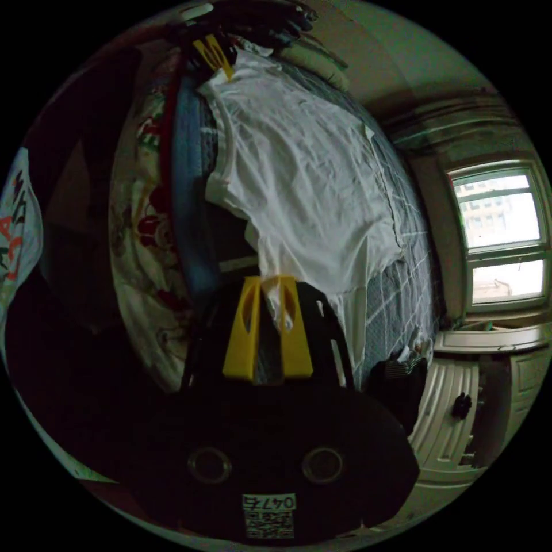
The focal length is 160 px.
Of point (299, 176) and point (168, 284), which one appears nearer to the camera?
point (168, 284)

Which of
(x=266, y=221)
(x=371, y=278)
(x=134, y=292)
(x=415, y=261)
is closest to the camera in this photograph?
(x=134, y=292)

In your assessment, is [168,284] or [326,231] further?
[326,231]

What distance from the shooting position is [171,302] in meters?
0.15

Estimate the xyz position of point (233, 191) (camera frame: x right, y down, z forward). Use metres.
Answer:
(-0.050, -0.102, 0.165)

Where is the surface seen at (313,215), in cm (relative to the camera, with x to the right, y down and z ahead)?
(5.6, -10.6, 24.7)

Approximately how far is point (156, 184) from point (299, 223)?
0.643ft

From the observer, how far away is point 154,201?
0.13m

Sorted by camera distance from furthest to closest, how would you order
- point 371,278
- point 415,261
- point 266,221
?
point 415,261 > point 371,278 > point 266,221

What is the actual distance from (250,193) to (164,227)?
109 mm

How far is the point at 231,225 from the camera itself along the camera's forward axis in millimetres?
178

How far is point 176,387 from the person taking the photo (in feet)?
0.47

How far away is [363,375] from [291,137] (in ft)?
1.86

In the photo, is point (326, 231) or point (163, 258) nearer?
point (163, 258)

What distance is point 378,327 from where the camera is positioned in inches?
15.62

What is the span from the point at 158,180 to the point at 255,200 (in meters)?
0.12

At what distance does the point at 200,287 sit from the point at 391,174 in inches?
41.11

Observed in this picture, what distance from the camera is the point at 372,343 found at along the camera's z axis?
0.37 m

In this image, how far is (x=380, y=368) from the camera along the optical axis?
0.37 metres

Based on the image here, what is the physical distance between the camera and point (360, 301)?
1.041 feet

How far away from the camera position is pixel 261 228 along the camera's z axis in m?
0.18

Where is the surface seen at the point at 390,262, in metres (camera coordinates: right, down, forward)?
(0.366, -0.063, 0.457)

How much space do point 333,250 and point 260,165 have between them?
180 millimetres
